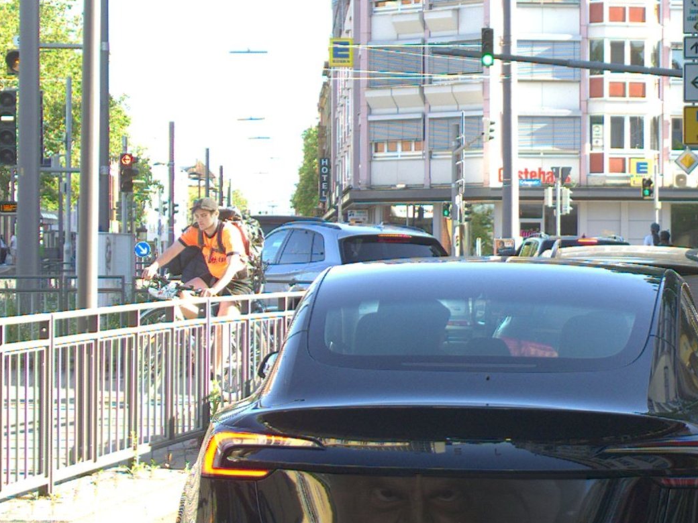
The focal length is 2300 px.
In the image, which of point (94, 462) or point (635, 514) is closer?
point (635, 514)

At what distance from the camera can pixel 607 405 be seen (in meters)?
6.40

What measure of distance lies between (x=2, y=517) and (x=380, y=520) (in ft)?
17.9

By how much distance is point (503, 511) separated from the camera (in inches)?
251

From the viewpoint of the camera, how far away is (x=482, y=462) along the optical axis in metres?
6.30

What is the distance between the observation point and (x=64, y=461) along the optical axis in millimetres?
11760

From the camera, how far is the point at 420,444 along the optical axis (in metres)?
6.36

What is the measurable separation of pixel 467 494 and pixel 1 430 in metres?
4.87

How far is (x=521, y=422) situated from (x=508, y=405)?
0.06 meters

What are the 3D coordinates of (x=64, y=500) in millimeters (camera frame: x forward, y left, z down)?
(11734, 1446, 1209)

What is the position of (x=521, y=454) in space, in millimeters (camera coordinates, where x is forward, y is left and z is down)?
(6377, -481, 533)

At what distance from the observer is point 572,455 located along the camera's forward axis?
21.0 ft

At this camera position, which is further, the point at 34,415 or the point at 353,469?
the point at 34,415

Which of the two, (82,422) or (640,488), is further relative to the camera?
(82,422)

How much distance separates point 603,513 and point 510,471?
0.29 metres

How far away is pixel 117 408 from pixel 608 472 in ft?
21.6

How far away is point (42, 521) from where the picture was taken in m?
11.1

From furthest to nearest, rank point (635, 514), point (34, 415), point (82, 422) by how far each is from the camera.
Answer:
point (82, 422), point (34, 415), point (635, 514)

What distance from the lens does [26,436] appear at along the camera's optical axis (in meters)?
11.3

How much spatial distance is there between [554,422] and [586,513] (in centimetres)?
27

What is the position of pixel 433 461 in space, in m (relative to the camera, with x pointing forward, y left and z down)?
(6.37, -0.24, 0.55)

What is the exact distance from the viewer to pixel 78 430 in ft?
39.5

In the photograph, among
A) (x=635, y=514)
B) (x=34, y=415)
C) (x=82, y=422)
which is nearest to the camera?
(x=635, y=514)
